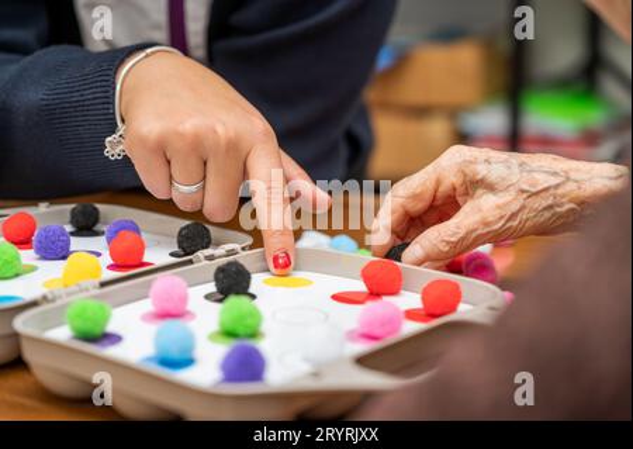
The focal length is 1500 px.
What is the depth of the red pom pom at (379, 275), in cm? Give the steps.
Edge pixels: (360, 276), (402, 276)
Actual size ≈ 2.0 cm
Size in pixels = 402 - 360 = 42 px
Depth = focal length · actual size / size in pixels = 1500 · 2.0 / 42 = 71.4 cm
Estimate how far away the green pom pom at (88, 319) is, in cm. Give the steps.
Edge pixels: (66, 316), (111, 316)
Actual size ≈ 2.0 cm
Size in pixels = 111 - 66 = 45 px
Depth = focal length · actual size / size in pixels = 1500 · 2.0 / 45 = 66.7 cm
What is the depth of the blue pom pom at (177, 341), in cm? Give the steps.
Edge pixels: (174, 319), (174, 370)
Actual size ≈ 2.1 cm
Size in pixels = 370 - 319 = 51 px
Depth = focal length · actual size / size in pixels = 1500 · 2.1 / 51 = 61.8 cm
